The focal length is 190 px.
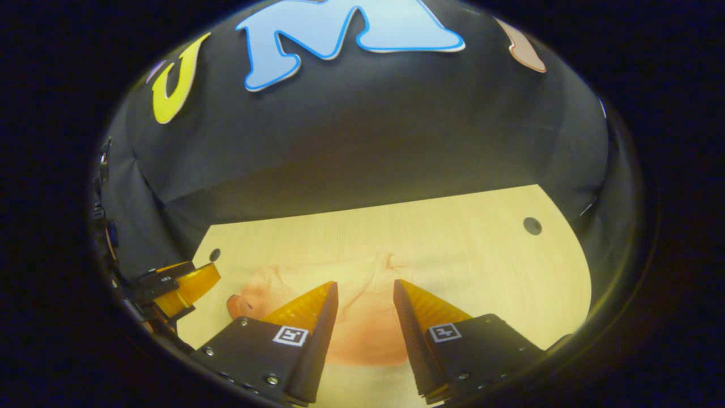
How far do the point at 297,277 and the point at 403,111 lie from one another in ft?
1.39

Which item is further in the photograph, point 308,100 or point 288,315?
point 308,100

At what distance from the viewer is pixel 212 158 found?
0.32 metres

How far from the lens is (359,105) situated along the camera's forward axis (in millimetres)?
259

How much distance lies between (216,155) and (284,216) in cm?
27.9

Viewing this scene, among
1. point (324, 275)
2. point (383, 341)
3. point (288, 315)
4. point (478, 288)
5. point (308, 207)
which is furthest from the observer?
point (308, 207)

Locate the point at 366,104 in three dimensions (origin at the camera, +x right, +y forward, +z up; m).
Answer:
(0.006, 0.257, 0.198)

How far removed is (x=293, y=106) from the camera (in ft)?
0.83

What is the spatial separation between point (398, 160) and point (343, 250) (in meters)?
0.25

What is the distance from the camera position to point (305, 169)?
362mm

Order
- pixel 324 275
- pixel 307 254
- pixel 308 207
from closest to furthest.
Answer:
1. pixel 324 275
2. pixel 307 254
3. pixel 308 207

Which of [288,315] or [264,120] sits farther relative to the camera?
[264,120]

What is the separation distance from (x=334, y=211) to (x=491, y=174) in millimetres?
426

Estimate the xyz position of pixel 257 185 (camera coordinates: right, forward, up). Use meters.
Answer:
(-0.262, 0.391, 0.067)

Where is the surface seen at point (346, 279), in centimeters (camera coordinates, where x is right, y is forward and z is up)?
(-3.2, 32.9, -15.6)

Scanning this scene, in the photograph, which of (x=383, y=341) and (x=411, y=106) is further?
(x=411, y=106)

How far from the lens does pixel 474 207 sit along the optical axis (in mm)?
396

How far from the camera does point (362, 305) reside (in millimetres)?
281

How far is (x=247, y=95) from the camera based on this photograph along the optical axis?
8.69 inches

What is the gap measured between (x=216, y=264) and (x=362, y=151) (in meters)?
0.57

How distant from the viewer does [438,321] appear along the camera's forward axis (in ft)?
0.25

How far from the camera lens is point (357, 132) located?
300mm

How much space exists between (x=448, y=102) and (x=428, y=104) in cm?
3.9
